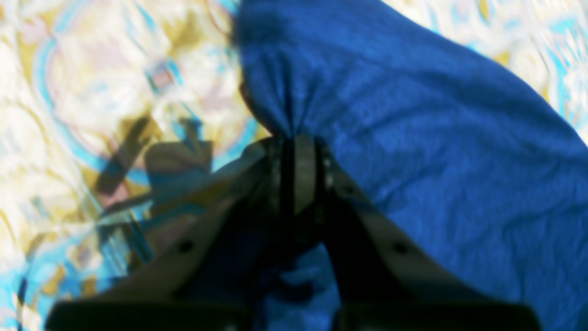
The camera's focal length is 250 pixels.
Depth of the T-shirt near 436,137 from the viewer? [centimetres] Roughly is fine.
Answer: 13 centimeters.
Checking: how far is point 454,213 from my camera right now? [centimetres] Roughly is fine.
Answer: 13 centimeters.
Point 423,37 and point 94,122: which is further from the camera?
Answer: Point 423,37.
